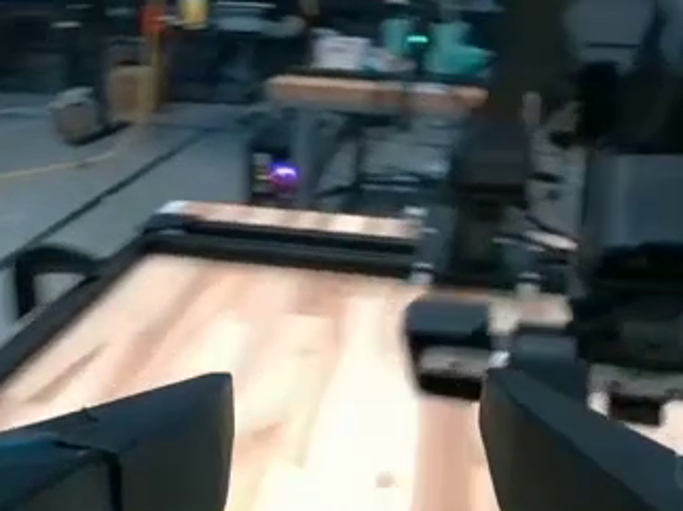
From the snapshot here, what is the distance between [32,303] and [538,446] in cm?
67.8

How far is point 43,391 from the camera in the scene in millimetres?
512

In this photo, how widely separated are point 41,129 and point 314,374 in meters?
4.777

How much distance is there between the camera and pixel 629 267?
0.248 m

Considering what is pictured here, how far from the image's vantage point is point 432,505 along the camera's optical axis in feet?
1.403

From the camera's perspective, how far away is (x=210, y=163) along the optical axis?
4.252 meters

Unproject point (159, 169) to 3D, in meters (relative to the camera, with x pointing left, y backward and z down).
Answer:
(1.115, -4.126, -0.519)

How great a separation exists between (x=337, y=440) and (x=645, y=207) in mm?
308

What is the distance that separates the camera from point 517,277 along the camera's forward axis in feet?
2.375

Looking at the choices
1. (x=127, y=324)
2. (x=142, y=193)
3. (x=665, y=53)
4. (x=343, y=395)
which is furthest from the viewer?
(x=142, y=193)

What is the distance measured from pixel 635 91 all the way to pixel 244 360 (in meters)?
0.389

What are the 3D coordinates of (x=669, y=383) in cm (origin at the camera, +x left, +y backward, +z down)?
(-12.1, -26.1, 4.8)

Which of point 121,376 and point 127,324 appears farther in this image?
point 127,324

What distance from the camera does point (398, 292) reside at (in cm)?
71.8

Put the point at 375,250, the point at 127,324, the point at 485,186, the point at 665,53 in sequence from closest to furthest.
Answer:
the point at 665,53, the point at 127,324, the point at 485,186, the point at 375,250

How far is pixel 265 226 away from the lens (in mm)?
842

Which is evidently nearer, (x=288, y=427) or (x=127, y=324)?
(x=288, y=427)

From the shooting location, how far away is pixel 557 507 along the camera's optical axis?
0.262 ft

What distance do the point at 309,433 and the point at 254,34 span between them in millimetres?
3640

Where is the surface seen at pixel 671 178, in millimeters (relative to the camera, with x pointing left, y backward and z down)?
(-108, -233, -25)

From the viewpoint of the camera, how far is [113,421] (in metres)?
0.076

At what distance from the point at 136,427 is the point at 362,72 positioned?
2.155m

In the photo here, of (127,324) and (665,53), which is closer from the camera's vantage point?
(665,53)
